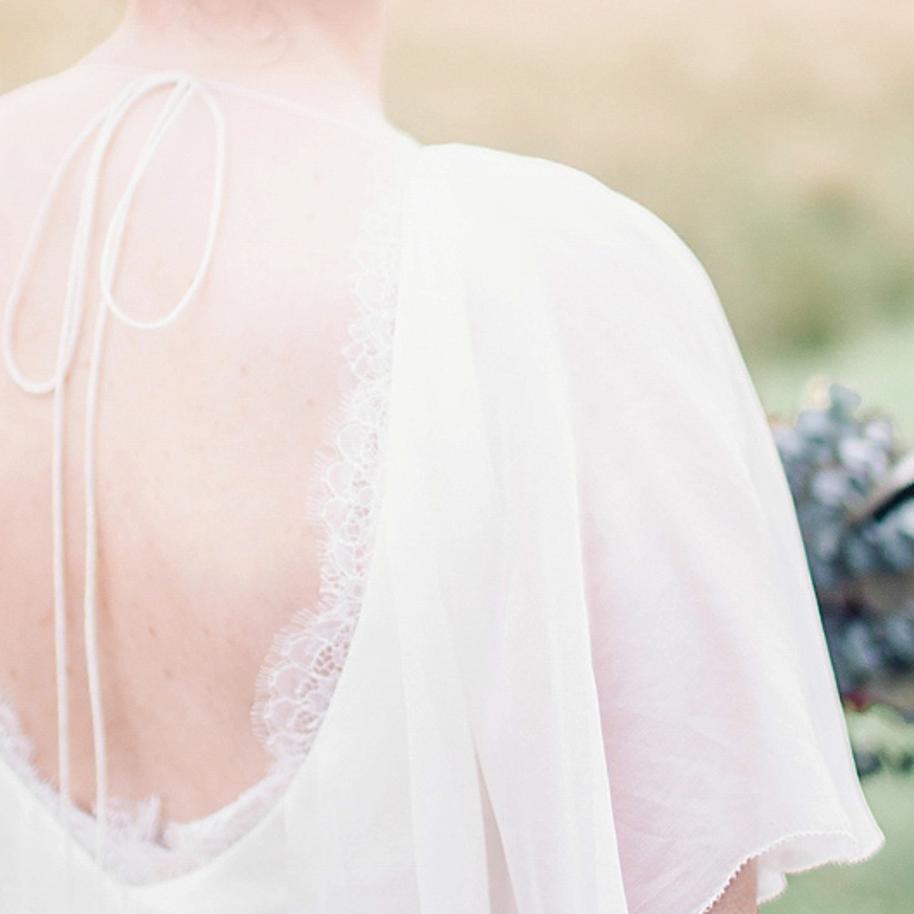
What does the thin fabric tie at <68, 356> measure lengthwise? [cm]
approx. 30.4cm
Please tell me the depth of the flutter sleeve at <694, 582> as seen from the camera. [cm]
approx. 58.3cm
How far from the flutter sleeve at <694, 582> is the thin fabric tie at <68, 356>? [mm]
approx. 252mm
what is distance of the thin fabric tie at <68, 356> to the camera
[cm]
approx. 61.3cm
